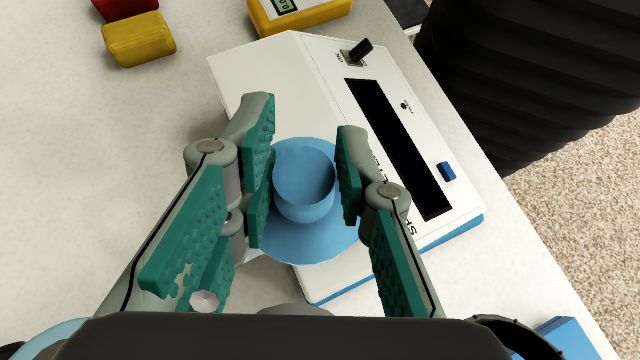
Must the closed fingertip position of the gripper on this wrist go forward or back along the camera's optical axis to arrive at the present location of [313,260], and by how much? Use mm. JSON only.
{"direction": "forward", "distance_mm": 20}

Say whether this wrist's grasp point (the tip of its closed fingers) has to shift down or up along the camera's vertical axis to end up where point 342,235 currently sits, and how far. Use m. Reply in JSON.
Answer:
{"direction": "down", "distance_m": 0.035}

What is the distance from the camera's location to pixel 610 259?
49.07 inches

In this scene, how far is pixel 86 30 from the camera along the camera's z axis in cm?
40.4

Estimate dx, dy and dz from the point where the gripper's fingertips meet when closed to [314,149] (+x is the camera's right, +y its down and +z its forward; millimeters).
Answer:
(4, -5, 2)

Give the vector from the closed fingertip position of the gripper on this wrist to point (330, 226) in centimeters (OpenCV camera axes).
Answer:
(1.1, 3.0, 2.2)

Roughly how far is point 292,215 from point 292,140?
0.155 ft

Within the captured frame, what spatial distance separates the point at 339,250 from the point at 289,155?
0.054m

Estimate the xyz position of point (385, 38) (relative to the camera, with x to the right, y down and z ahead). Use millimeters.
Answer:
(88, -189, 425)

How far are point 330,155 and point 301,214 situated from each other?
0.141ft

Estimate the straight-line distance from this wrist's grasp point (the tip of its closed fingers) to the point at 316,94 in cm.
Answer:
14.8

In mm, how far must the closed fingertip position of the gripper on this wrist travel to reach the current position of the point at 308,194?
14

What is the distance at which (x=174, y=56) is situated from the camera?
399 millimetres

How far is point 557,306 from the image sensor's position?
32.9 cm

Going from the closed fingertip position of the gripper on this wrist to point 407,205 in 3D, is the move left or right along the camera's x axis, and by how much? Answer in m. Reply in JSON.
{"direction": "right", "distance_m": 0.033}

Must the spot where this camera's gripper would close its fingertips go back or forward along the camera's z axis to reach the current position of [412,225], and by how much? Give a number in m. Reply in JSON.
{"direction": "forward", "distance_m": 0.113}

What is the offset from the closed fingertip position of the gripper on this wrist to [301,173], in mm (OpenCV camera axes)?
(-1, 5, -2)

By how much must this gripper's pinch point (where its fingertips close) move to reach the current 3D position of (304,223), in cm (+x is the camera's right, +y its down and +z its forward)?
(-0.1, 2.9, 2.0)

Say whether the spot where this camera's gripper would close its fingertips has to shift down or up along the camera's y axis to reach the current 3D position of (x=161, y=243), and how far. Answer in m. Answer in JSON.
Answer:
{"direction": "down", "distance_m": 0.020}

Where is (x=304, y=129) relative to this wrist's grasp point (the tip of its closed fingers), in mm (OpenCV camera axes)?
(-6, -33, 123)
